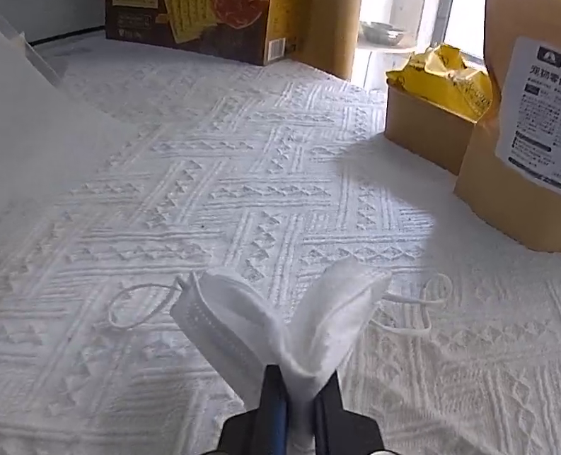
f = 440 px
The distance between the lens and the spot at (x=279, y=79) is 532 mm.
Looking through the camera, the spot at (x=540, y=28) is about 233 mm away.
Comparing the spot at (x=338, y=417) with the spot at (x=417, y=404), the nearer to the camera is the spot at (x=338, y=417).
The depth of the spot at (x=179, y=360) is 192 mm.
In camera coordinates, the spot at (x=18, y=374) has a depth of 173 mm.
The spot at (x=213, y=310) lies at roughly 150 mm from the camera.
